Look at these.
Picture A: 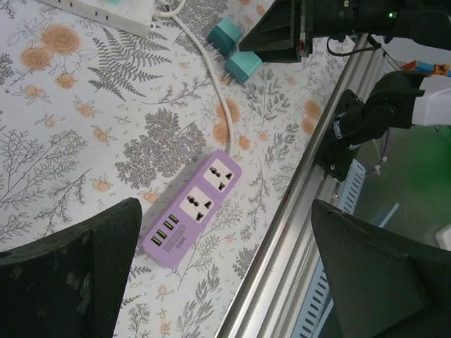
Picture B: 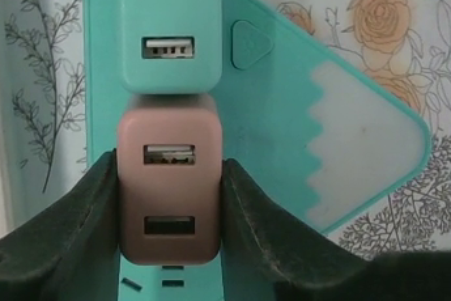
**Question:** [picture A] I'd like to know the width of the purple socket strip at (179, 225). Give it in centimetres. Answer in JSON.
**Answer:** {"estimate_cm": 5.3}

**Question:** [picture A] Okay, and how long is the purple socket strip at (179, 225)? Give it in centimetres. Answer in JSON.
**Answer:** {"estimate_cm": 15.9}

